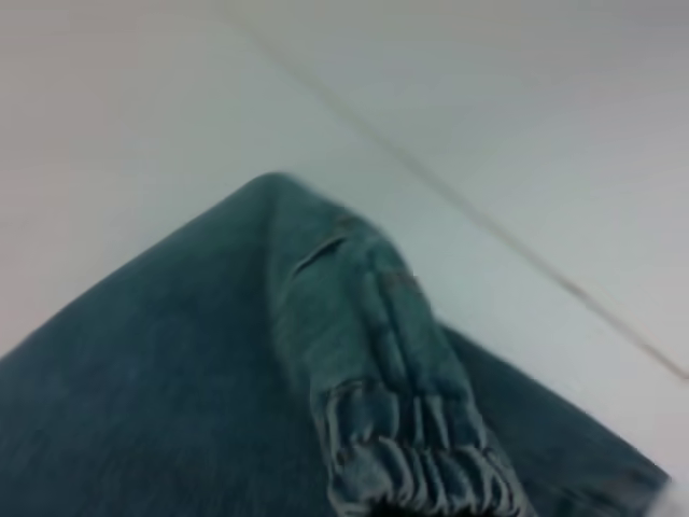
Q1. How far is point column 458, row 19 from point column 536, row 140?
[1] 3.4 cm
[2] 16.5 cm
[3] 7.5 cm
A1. [2]

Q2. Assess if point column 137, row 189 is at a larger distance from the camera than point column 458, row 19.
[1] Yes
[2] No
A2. [2]

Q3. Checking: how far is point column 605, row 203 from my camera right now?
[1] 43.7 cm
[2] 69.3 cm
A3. [1]

